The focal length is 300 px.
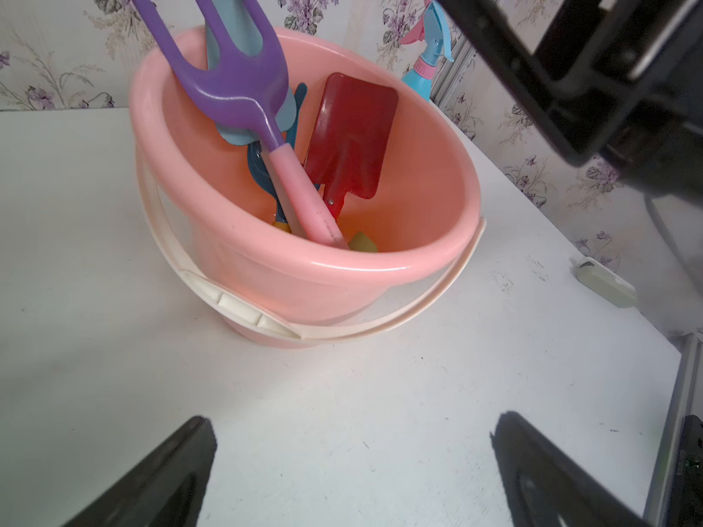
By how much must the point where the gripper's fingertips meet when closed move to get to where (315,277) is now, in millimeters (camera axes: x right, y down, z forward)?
(-17, -44, 33)

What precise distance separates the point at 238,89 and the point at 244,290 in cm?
11.0

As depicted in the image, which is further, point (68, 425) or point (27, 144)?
point (27, 144)

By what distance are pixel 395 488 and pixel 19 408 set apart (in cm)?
28.1

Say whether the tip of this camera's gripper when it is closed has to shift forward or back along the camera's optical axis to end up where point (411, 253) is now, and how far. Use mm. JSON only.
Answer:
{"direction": "forward", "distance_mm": 56}

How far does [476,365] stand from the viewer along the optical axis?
0.350 m

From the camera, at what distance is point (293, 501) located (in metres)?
0.227

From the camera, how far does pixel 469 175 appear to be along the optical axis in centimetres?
21.3

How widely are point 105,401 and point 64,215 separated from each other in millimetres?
176

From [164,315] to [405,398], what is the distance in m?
0.238

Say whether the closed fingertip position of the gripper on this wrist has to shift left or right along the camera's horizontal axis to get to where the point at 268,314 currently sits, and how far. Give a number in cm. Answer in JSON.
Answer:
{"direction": "left", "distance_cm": 5.3}

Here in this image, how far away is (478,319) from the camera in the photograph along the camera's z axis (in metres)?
0.391

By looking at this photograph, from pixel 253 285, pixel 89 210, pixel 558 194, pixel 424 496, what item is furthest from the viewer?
pixel 558 194

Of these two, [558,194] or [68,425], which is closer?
[68,425]

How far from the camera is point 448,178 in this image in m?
0.221

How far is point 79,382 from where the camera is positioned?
22.3cm

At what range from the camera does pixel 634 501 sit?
326mm

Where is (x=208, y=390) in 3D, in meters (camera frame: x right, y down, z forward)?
(-0.117, 0.098, 0.247)

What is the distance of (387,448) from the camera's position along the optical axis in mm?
269

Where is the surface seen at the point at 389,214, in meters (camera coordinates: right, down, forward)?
(0.036, -0.043, 0.278)

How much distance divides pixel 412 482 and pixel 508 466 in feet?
0.693

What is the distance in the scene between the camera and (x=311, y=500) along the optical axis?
23.0 cm

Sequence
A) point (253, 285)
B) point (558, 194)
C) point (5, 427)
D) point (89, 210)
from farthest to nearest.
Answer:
point (558, 194), point (89, 210), point (5, 427), point (253, 285)

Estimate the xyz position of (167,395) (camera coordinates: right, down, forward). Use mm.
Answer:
(-144, 97, 236)

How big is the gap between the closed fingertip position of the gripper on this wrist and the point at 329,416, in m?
0.190

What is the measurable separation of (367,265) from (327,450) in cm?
19.0

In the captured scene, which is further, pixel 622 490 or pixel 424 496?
pixel 622 490
